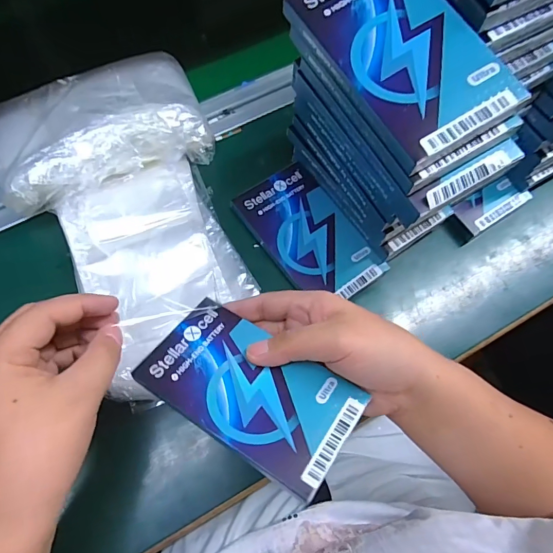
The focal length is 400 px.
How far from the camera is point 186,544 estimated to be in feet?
1.03

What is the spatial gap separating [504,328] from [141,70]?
1.341 feet

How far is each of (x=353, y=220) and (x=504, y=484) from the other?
0.23 meters

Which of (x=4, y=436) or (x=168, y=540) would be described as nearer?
(x=4, y=436)

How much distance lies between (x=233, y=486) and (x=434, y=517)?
141 mm

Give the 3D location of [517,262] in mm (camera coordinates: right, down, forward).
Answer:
(224, -8, 386)

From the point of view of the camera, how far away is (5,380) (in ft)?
0.61

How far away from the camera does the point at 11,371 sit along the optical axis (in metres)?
0.19

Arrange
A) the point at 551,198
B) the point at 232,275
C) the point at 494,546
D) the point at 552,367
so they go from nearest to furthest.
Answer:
1. the point at 494,546
2. the point at 232,275
3. the point at 551,198
4. the point at 552,367

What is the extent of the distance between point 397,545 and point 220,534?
0.565ft

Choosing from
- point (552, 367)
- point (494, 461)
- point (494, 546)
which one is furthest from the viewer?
point (552, 367)

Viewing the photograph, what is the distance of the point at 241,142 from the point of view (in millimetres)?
415

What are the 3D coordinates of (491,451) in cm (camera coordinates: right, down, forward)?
(13.9, 11.6, 24.9)

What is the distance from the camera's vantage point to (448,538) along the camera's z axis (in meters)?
0.21

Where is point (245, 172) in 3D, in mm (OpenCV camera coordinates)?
(-31, -95, 401)

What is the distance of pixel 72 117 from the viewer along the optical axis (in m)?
0.35

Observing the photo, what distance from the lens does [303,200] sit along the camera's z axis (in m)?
0.38

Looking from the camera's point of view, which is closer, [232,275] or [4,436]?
[4,436]

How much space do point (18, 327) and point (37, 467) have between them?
7.3cm

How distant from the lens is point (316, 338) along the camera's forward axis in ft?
0.77

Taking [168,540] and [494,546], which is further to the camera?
[168,540]

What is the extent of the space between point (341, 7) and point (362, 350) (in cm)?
20.1

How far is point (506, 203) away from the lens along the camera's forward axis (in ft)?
1.31
